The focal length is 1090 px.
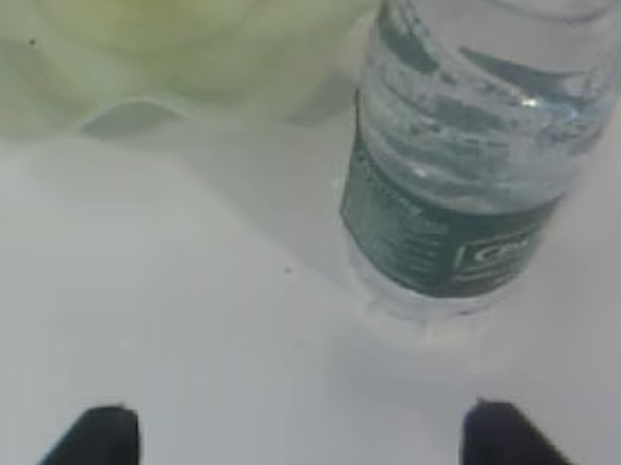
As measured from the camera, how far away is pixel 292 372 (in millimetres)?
329

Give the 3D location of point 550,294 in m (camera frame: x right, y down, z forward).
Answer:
(0.075, 0.019, 0.344)

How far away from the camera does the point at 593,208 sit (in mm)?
358

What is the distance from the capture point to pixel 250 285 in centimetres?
34.0

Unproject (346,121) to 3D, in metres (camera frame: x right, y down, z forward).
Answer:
(0.012, -0.037, 0.367)

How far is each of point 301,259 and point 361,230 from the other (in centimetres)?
4.5

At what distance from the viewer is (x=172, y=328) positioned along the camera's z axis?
33.3 cm

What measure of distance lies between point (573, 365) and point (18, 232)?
0.176m

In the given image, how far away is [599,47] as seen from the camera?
0.226 meters

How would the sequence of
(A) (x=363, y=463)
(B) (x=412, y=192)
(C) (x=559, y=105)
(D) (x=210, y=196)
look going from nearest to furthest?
(C) (x=559, y=105), (B) (x=412, y=192), (A) (x=363, y=463), (D) (x=210, y=196)

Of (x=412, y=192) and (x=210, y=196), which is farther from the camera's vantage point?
(x=210, y=196)

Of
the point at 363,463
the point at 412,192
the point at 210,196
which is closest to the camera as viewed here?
the point at 412,192

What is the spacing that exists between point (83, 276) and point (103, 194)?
29mm

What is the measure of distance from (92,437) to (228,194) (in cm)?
24.7

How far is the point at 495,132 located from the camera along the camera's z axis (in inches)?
9.34

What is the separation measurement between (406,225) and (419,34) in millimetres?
64

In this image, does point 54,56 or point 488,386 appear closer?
point 488,386

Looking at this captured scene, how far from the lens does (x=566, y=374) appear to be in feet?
1.091

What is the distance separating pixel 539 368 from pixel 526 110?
0.406ft

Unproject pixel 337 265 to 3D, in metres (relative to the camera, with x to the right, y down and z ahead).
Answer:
(0.008, 0.010, 0.344)

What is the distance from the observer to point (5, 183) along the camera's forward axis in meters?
0.353

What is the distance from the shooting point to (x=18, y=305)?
1.098ft

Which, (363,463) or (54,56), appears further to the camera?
(54,56)
